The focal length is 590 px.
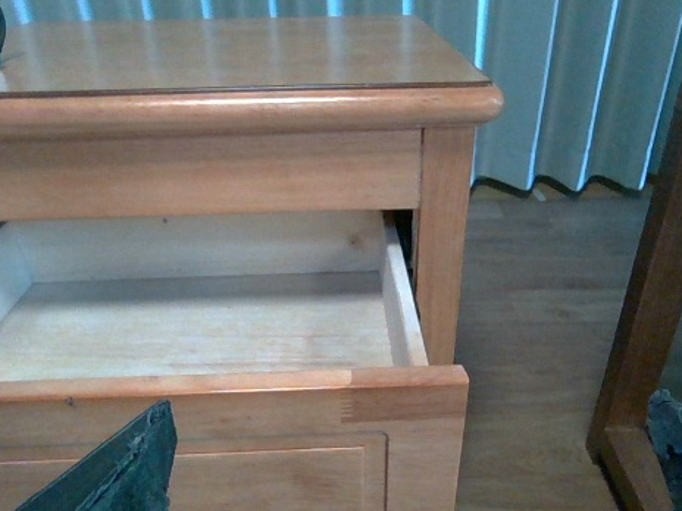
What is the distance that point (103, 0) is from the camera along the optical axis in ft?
4.133

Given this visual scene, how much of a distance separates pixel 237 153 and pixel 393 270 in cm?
13.9

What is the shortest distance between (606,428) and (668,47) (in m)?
0.986

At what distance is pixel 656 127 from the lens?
1395mm

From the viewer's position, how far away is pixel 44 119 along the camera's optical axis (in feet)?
1.255

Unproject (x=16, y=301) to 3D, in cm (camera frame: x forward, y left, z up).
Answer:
(52.8, 29.1, -4.2)

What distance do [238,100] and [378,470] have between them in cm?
24.3

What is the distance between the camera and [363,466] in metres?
0.296

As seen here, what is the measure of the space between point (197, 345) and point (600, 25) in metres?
1.217

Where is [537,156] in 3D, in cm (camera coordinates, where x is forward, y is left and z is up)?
(147.7, -49.7, 25.0)

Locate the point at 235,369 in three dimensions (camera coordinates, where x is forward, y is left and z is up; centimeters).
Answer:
(44.4, 8.0, -8.7)

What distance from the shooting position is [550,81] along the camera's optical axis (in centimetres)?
138.9

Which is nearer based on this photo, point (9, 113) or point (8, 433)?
point (8, 433)

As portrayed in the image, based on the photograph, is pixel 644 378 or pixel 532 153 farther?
pixel 532 153

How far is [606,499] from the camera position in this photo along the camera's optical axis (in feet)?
2.198

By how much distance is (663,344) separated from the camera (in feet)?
2.049

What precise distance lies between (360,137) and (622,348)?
42.2 centimetres

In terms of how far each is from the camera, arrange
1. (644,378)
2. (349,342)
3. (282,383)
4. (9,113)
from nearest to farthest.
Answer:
(282,383) < (9,113) < (349,342) < (644,378)

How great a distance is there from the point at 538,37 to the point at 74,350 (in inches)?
47.08

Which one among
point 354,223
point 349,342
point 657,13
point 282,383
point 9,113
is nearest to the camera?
point 282,383

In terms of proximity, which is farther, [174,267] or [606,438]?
[606,438]

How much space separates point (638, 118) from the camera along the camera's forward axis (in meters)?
1.395

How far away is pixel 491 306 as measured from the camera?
1033 mm
